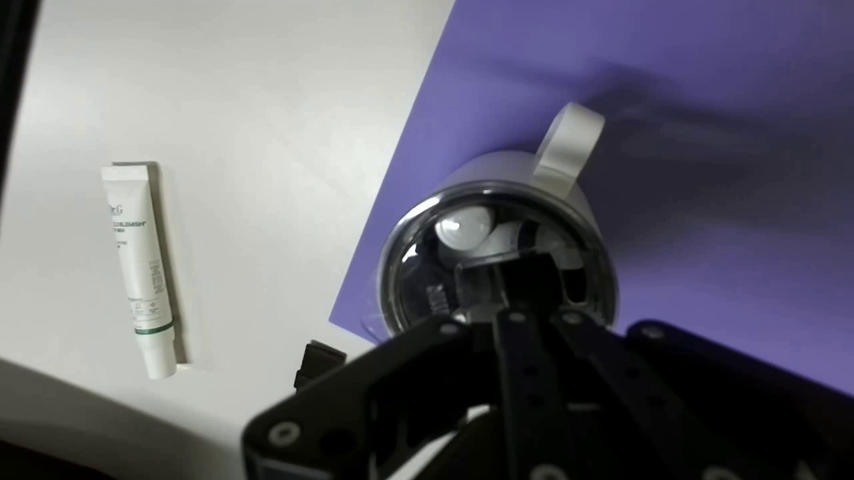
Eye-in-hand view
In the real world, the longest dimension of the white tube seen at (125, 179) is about 14 centimetres.
